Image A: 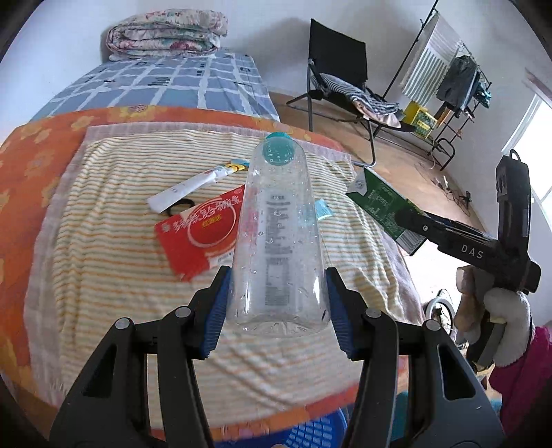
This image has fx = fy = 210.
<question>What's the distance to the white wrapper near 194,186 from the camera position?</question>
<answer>285 millimetres from the camera.</answer>
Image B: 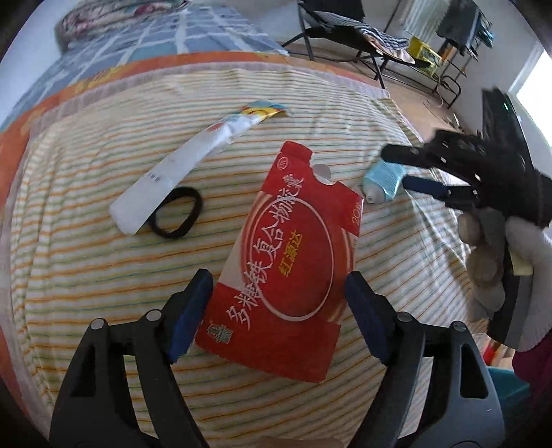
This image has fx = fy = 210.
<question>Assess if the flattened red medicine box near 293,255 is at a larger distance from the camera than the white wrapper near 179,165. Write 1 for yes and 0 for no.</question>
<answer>0</answer>
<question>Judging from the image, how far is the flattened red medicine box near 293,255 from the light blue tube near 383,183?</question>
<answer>I'd say 135 millimetres.</answer>
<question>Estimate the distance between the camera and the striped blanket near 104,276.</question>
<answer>Looks like 103 millimetres.</answer>
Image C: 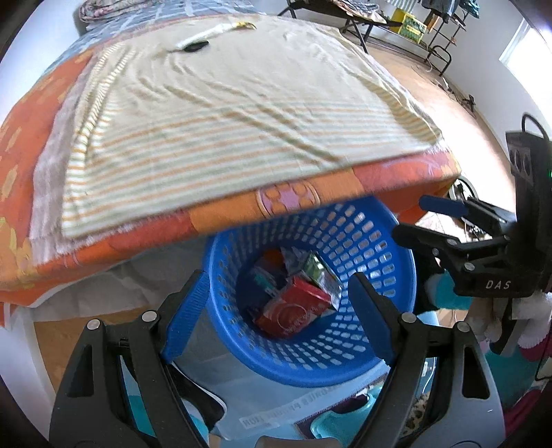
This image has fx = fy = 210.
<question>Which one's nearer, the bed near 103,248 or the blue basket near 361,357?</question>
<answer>I'd say the bed.</answer>
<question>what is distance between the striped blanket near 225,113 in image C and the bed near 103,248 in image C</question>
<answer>The distance is about 170 millimetres.</answer>
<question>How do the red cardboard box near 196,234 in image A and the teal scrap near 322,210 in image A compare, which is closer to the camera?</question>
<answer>The red cardboard box is the nearer one.</answer>
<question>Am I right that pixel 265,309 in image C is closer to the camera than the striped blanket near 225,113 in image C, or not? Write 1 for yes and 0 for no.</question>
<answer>0</answer>
